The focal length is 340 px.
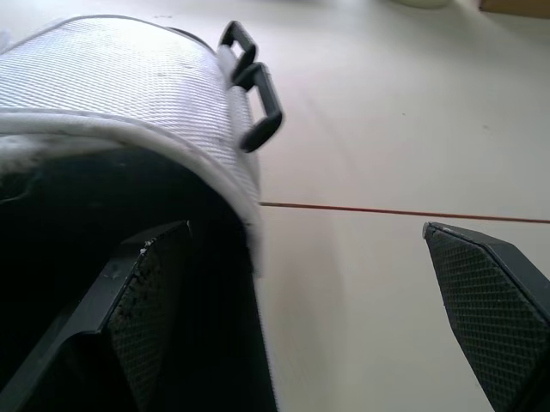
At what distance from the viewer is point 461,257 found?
8.0cm

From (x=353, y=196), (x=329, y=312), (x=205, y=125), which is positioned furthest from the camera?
(x=353, y=196)

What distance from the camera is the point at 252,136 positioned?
0.10 metres

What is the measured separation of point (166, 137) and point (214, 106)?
29mm

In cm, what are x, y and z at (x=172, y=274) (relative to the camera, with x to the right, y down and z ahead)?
(-2.7, 1.8, 8.5)

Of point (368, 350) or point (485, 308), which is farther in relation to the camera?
point (368, 350)

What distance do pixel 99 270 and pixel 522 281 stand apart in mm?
110

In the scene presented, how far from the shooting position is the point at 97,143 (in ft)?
0.25

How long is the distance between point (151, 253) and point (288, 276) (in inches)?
2.61

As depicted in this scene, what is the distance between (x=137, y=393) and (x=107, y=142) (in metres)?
0.05

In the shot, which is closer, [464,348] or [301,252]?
[464,348]

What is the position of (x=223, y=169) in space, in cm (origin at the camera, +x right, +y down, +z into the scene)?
(-1.5, -1.0, 9.2)

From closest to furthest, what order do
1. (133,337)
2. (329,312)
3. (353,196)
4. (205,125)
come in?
(133,337)
(205,125)
(329,312)
(353,196)

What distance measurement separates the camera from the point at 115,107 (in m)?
0.08

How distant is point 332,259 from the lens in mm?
138

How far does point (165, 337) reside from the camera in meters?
0.08

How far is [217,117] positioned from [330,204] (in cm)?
7.3

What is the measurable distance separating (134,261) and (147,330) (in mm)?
15

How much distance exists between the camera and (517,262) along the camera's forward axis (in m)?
0.07

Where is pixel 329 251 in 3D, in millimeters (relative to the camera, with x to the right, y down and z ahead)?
(22, 19, 141)

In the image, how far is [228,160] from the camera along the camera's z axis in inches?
3.76

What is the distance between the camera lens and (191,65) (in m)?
0.12

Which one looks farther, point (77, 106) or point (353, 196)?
point (353, 196)
